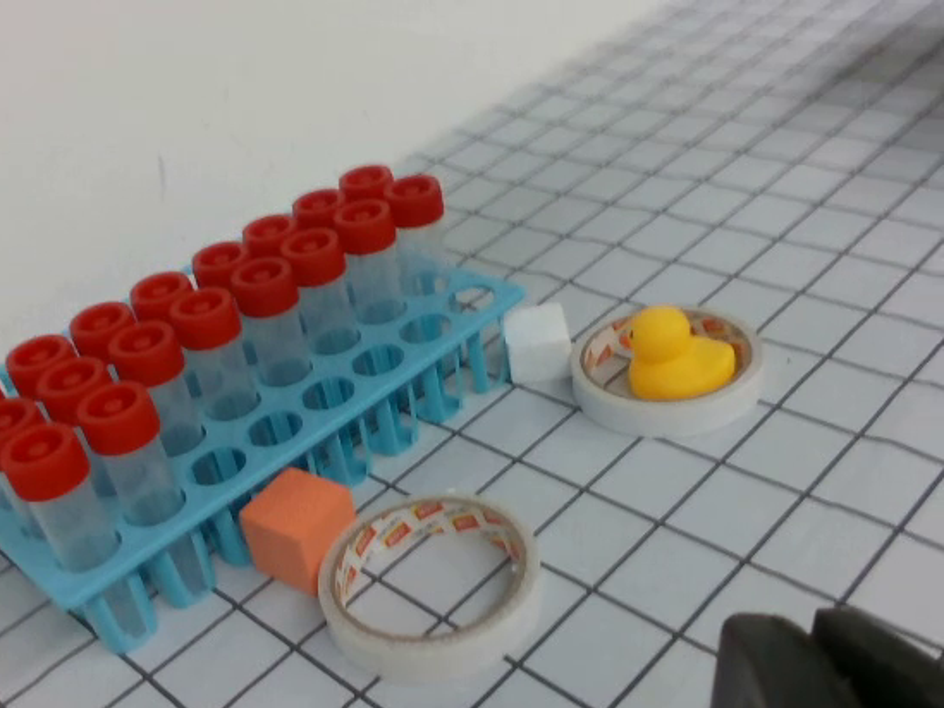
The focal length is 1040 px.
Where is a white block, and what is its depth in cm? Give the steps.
Position in the image: (537, 334)
Endpoints: (532, 306), (544, 381)
Apparent size = √((544 - 532)² + (381 - 306)²) = 76 px
Real size ≈ 4.1 cm
Depth = focal length × real size / apparent size = 1040 × 4.1 / 76 = 56.1 cm
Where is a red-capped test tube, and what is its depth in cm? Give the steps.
Position in the image: (205, 317)
Endpoints: (196, 292), (242, 415)
Apparent size = √((242 - 196)² + (415 - 292)²) = 131 px
Real size ≈ 5.9 cm
Depth = focal length × real size / apparent size = 1040 × 5.9 / 131 = 46.8 cm
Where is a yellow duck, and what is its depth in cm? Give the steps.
Position in the image: (678, 365)
Endpoints: (633, 353), (733, 353)
Apparent size = 733 - 633 = 100 px
Real size ≈ 4.7 cm
Depth = focal length × real size / apparent size = 1040 × 4.7 / 100 = 48.9 cm
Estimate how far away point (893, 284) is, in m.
0.57
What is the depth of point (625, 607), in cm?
41.8
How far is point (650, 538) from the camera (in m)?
0.45
